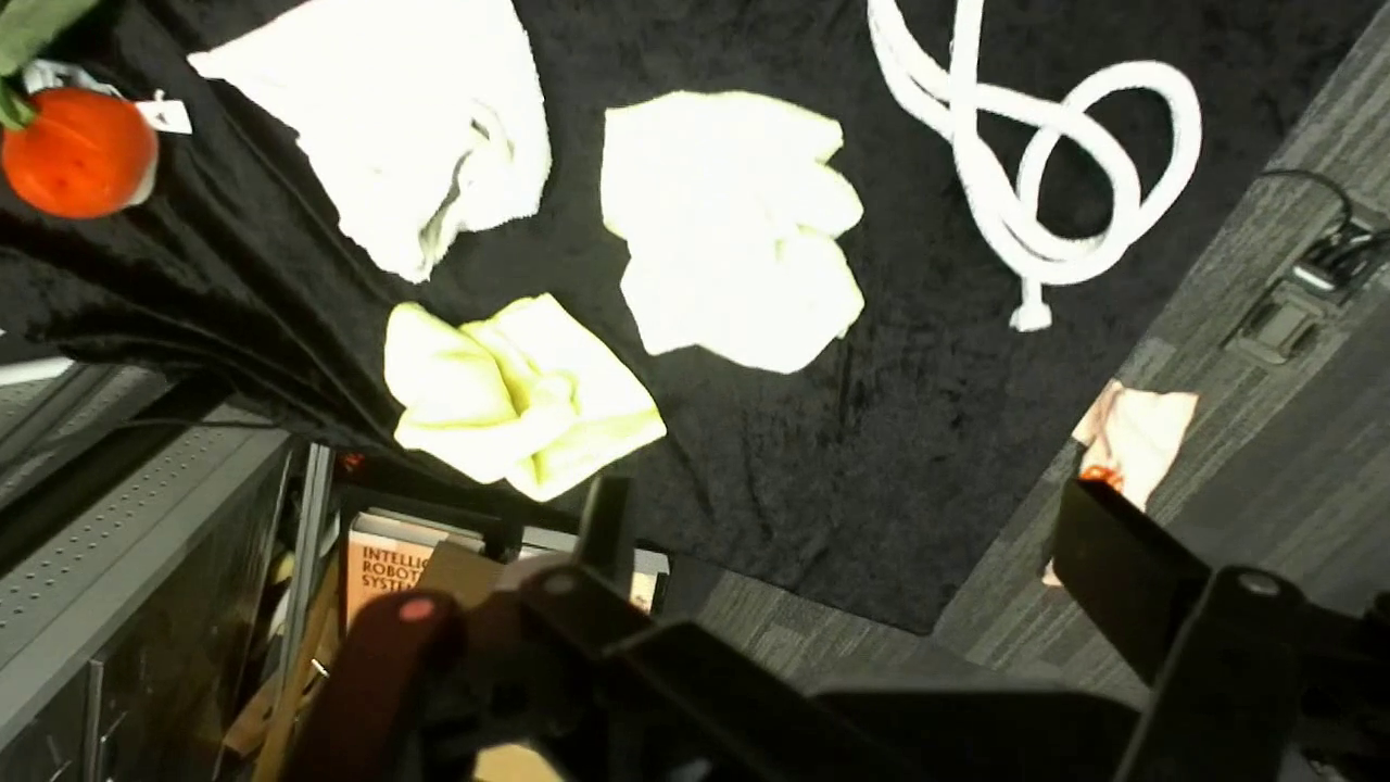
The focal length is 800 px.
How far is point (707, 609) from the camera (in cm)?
192.3
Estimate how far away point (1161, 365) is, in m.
1.548
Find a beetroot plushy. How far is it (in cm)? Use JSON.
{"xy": [80, 156], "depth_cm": 47.2}
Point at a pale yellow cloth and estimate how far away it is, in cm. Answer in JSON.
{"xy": [729, 226], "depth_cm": 47.4}
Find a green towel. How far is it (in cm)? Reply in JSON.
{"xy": [521, 402], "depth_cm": 55.8}
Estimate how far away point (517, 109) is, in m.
0.466
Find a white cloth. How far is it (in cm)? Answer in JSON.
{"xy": [412, 121], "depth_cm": 47.9}
